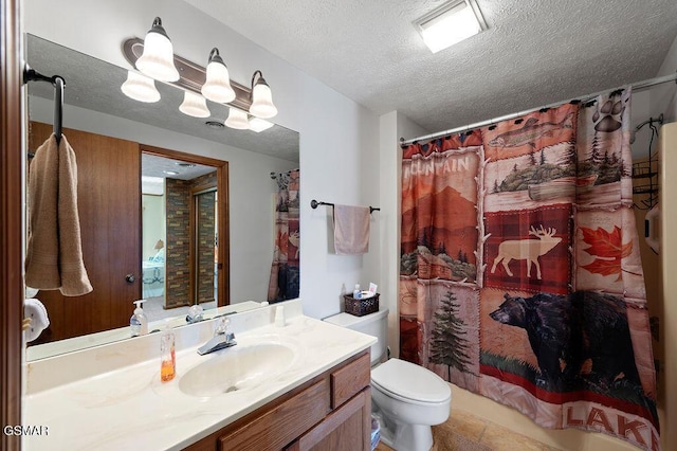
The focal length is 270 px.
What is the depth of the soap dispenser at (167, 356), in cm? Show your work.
Edge pixels: (168, 329), (167, 382)
Real size ≈ 18.9 cm
Size in the image = √((168 − 167)² + (382 − 329)²) = 53 px
Depth = focal length × real size / size in the image = 270 × 18.9 / 53 = 96.3 cm
